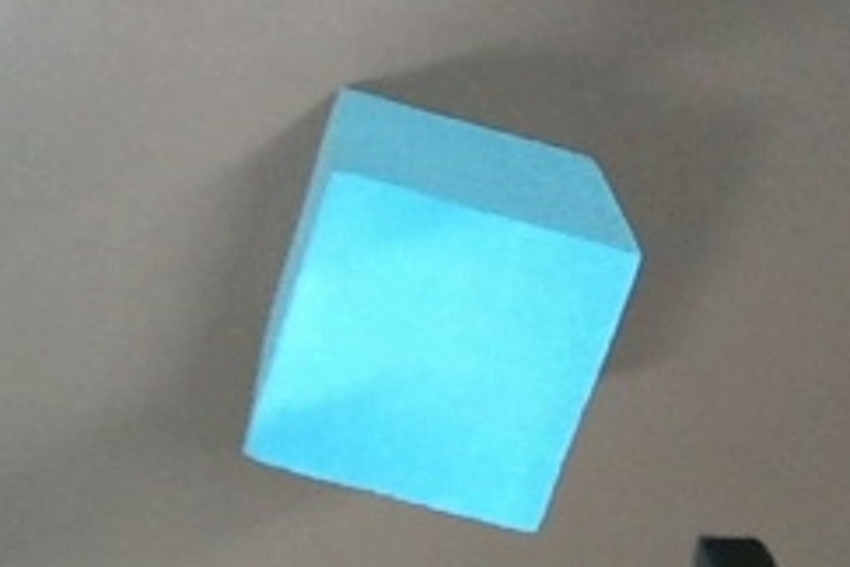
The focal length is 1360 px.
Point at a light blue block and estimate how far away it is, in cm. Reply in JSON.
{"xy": [459, 271], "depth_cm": 24.8}
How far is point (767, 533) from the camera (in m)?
0.327
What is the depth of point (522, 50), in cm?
29.8
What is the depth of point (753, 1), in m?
0.295
